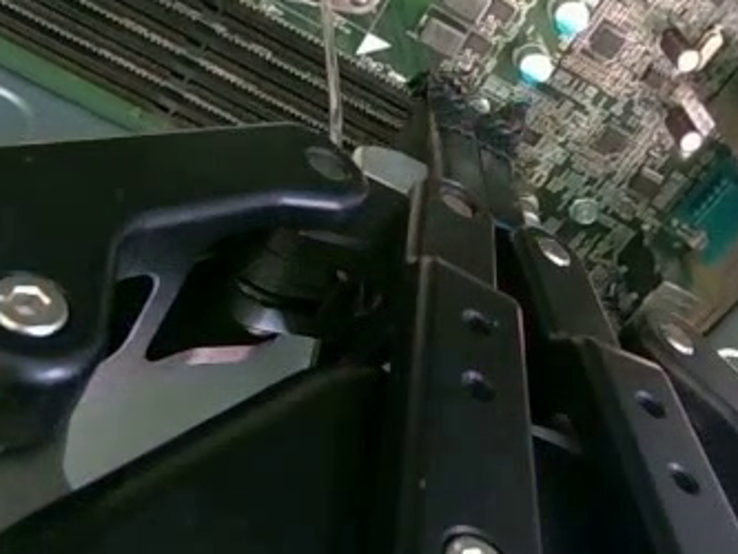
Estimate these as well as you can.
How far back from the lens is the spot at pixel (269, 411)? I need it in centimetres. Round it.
8 centimetres

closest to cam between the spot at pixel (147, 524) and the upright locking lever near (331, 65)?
the spot at pixel (147, 524)

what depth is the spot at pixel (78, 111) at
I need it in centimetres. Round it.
23 centimetres

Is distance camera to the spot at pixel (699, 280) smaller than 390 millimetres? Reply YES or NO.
YES

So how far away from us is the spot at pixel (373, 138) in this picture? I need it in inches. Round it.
9 inches

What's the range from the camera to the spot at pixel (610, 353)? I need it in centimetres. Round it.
10 centimetres

